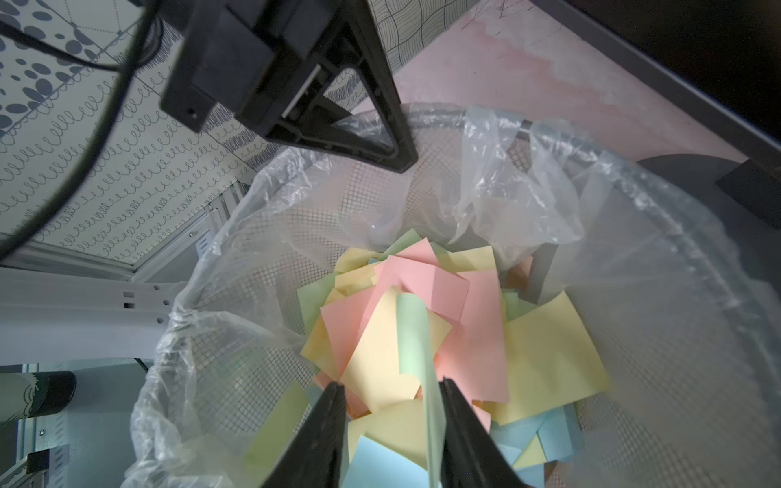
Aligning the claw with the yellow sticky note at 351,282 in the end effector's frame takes 0.032 meters left and 0.047 meters down.
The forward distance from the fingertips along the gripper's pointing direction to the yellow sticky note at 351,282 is 0.132 meters.
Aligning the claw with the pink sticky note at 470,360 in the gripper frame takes 0.056 meters right and 0.063 meters down.
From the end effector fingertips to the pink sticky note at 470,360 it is 0.109 meters.
